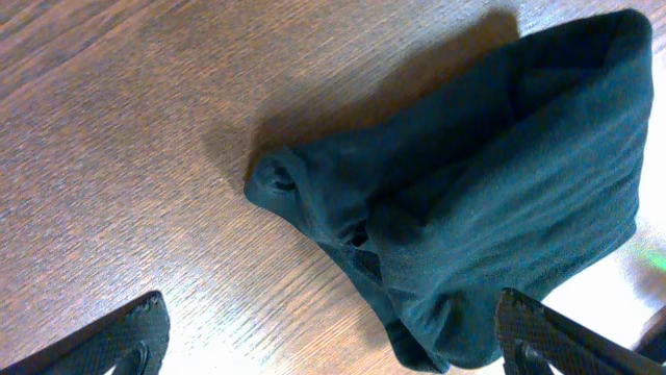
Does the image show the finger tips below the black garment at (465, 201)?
yes
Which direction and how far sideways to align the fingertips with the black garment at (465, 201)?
5.6 cm right
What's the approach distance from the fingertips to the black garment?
5.5 cm
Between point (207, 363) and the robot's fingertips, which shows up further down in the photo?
point (207, 363)
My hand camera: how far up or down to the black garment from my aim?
0.4 cm up
